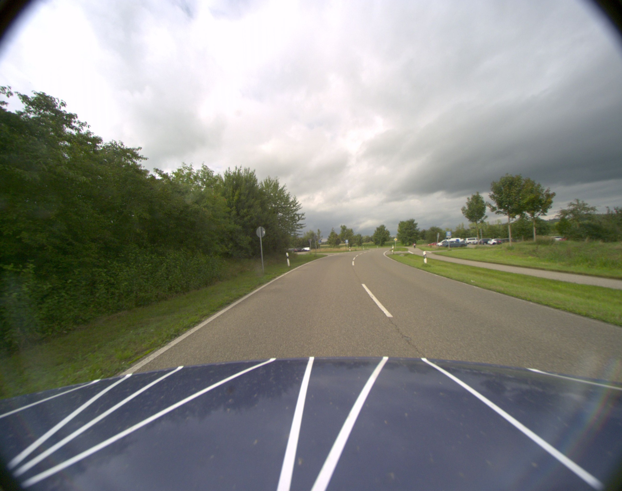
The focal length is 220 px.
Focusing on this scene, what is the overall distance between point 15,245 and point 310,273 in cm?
1056

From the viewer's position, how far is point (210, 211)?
11197 millimetres

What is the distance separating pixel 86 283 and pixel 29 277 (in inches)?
34.2

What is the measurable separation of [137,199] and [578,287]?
16.4 meters

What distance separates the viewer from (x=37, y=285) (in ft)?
15.5

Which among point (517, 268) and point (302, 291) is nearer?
point (302, 291)

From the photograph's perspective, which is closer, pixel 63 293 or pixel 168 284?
pixel 63 293

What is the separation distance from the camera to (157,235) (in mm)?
9984

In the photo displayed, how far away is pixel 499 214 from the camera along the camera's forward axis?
20720 mm

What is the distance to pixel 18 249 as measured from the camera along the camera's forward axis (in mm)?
4104

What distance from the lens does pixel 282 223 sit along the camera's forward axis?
23523 mm

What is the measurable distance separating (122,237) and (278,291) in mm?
6560

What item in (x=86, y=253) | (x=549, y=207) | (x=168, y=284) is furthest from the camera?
(x=549, y=207)

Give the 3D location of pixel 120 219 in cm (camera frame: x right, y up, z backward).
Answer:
(-645, 95, -733)

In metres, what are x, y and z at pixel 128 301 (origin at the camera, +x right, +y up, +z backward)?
(-4.90, -1.44, -5.84)

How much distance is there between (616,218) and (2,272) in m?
54.6

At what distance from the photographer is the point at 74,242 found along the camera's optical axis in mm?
5283

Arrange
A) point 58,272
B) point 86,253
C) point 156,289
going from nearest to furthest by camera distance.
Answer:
point 58,272 → point 86,253 → point 156,289

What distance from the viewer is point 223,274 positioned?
11.0 m

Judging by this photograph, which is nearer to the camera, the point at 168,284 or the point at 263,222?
the point at 168,284

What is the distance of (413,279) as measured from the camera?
10.4 metres

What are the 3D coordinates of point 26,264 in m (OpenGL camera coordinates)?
(-6.45, -0.36, -4.92)

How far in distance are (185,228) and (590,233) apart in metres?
42.6
